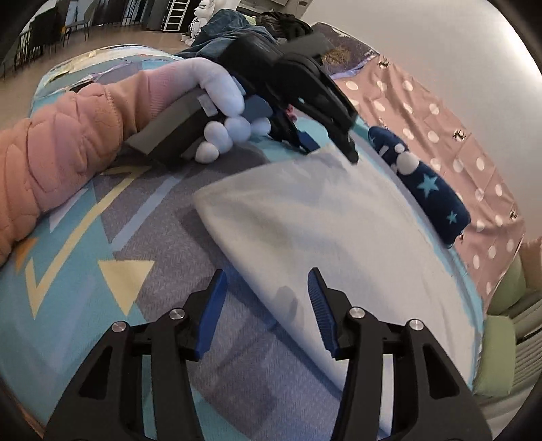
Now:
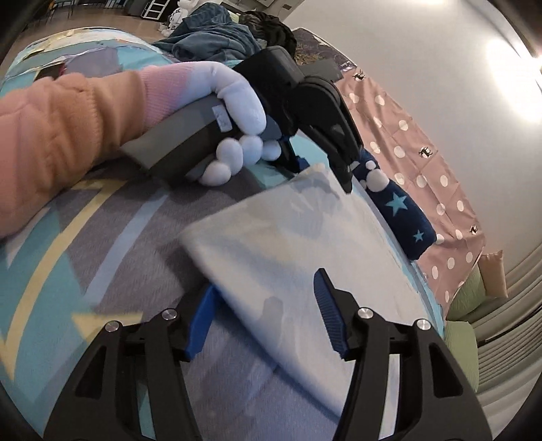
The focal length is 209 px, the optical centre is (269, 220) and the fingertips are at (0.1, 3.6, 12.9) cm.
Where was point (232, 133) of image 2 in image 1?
[218, 116]
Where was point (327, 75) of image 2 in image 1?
[307, 51]
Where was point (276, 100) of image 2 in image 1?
[260, 81]
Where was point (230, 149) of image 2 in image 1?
[214, 130]
